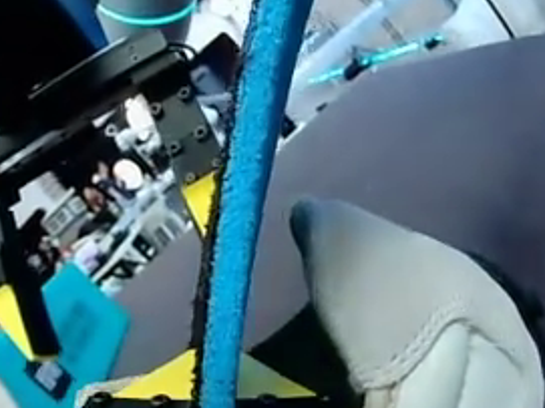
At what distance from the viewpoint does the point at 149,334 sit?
0.525 metres

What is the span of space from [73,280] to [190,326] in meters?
0.249

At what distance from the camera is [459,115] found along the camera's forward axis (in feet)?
1.259

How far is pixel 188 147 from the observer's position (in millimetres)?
160

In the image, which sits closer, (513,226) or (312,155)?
(513,226)

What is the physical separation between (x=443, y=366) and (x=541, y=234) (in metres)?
0.159

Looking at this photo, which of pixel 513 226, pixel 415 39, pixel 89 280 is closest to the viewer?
pixel 513 226

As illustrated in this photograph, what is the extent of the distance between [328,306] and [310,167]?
1.785 feet

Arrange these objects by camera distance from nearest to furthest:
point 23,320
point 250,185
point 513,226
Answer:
point 250,185 < point 23,320 < point 513,226

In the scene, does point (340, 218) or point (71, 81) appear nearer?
point (340, 218)

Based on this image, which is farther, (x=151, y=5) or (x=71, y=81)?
(x=151, y=5)

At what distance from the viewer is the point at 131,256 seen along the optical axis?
2.119 meters

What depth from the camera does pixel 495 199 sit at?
24.7cm

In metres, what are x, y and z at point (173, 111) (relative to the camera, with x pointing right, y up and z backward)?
(-0.040, 0.038, -0.167)

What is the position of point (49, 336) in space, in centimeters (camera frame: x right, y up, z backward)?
(-9.9, -6.1, -16.7)

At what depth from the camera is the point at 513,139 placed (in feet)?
0.918

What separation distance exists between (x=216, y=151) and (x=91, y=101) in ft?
0.213

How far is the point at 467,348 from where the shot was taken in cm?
8.3

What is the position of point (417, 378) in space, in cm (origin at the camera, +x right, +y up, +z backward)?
(3.0, -3.5, -7.7)

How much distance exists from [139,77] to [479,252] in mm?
202

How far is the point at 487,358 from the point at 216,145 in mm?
118

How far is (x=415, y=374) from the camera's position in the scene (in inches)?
3.05

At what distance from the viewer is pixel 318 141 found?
2.394 ft
